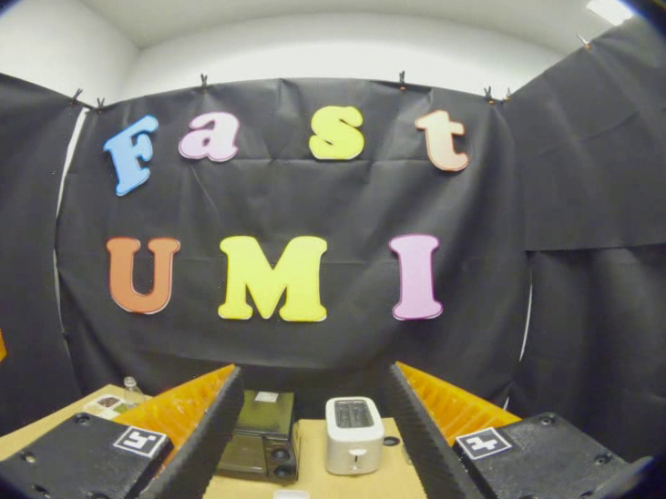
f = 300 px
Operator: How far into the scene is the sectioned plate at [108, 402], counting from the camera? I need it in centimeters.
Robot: 61.8 centimeters.
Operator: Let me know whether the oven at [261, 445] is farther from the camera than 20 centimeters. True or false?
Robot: True.
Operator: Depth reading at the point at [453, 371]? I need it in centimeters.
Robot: 87.5 centimeters.
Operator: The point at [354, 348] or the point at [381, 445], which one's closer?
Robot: The point at [381, 445].
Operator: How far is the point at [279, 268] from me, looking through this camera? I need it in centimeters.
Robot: 93.0 centimeters.
